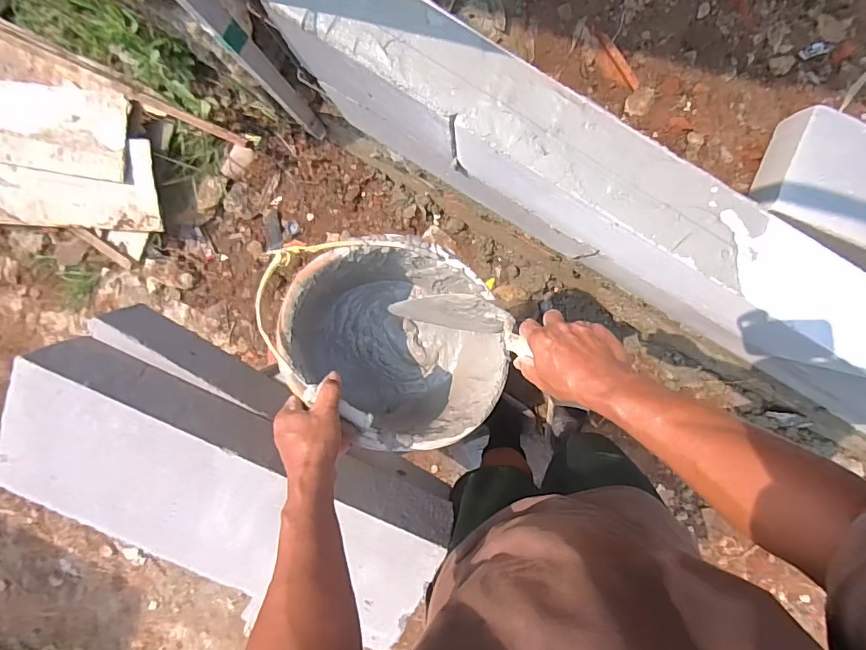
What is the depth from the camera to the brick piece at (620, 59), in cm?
92.6
